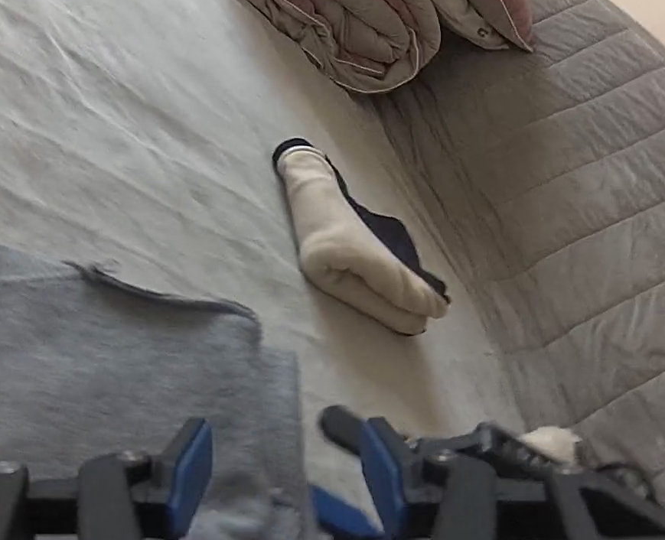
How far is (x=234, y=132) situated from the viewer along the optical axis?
555 mm

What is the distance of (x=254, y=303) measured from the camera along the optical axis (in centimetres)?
41.3

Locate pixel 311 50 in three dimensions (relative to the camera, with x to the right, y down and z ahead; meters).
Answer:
(-0.034, -0.418, 1.033)

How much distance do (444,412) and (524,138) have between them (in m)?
0.669

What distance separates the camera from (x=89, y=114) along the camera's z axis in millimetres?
365

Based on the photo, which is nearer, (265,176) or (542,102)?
(265,176)

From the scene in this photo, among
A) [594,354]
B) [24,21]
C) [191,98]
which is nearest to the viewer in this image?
[24,21]

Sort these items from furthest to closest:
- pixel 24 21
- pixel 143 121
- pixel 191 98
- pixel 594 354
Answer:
pixel 594 354
pixel 191 98
pixel 143 121
pixel 24 21

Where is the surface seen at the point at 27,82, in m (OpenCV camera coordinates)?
(-0.196, -0.126, 0.322)

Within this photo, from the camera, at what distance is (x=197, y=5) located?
0.691 metres

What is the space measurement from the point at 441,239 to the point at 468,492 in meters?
0.923

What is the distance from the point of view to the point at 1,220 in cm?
25.1

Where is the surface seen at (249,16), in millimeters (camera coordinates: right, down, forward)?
(-129, -420, 873)

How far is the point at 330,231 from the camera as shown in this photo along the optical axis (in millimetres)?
508

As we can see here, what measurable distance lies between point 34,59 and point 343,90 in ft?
2.686

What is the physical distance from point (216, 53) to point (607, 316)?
71.0cm

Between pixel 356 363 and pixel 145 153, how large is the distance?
251 mm

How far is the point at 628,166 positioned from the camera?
3.168 ft

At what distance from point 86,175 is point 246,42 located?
514mm

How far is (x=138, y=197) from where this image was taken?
0.364m

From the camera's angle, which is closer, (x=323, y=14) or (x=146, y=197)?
(x=146, y=197)

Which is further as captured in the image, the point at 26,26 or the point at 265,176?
the point at 265,176

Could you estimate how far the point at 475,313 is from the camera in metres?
0.902
